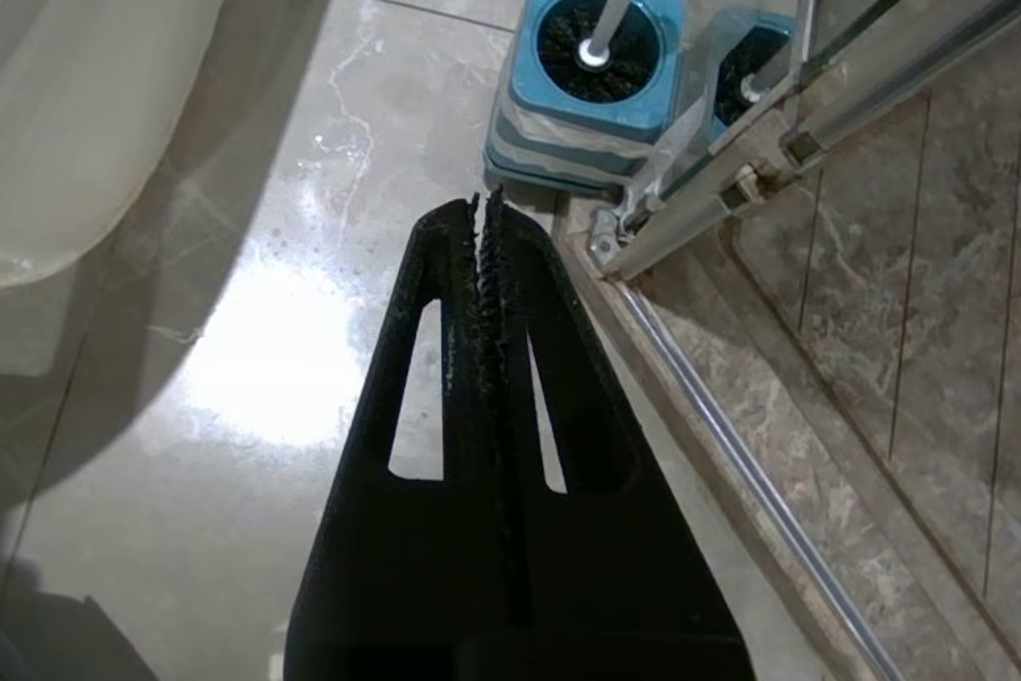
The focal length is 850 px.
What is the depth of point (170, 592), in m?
0.62
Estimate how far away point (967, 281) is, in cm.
66.5
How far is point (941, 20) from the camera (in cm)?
26.7
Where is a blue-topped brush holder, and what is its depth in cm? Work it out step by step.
Pixel: (577, 129)
Opposite edges: (506, 67), (673, 99)
Span in pixels = √((673 - 506)² + (99 - 67)²) = 170 px
True span ≈ 10.5 cm
Distance = focal length × true span / span in pixels = 850 × 10.5 / 170 = 52.5 cm
